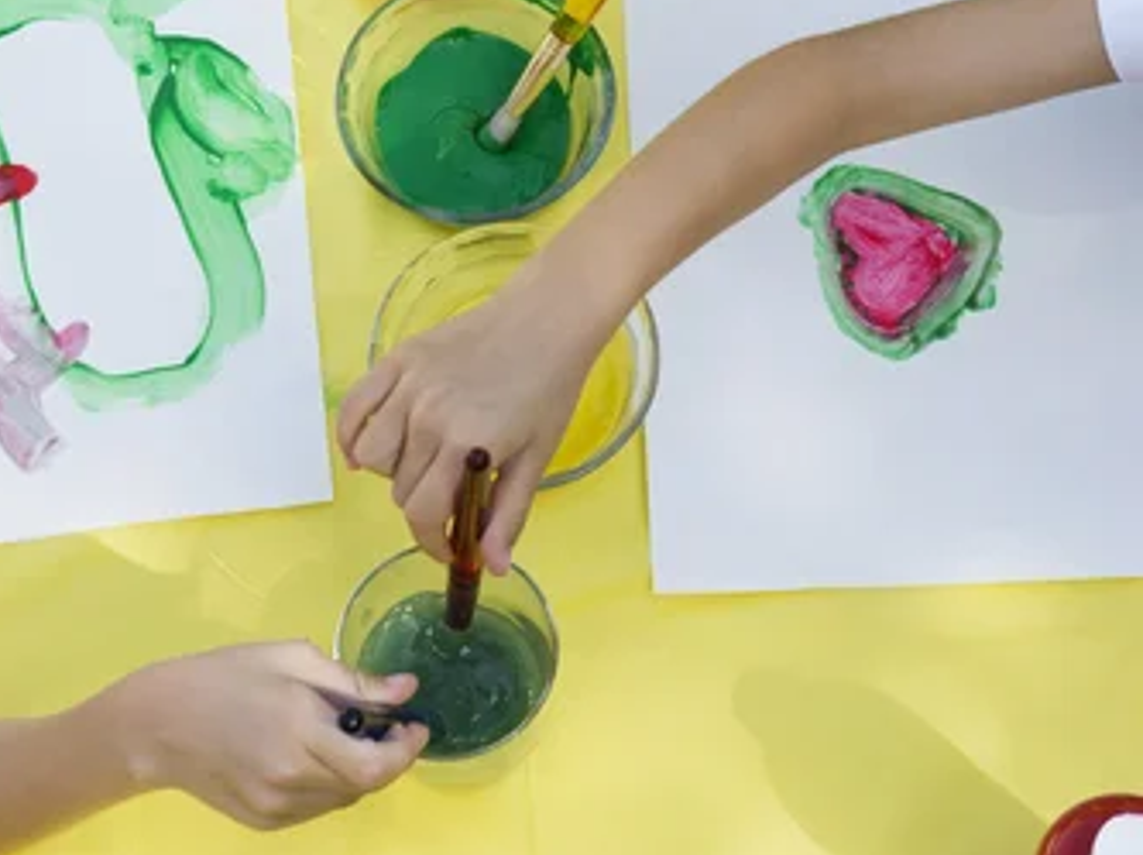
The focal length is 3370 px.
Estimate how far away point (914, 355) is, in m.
1.333
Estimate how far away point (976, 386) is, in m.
1.327
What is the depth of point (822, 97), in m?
1.312
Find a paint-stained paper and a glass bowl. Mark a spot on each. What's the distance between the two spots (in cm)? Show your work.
Paint-stained paper: at (56, 228), depth ≈ 137.7 cm
Glass bowl: at (475, 283), depth ≈ 136.4 cm
Offset in the image plane ≈ 17.3 cm
Depth offset = 137.7 - 136.4 = 1.3 cm
Total distance = √(offset in the image plane² + depth offset²) = √(17.3² + 1.3²) = 17.3 cm
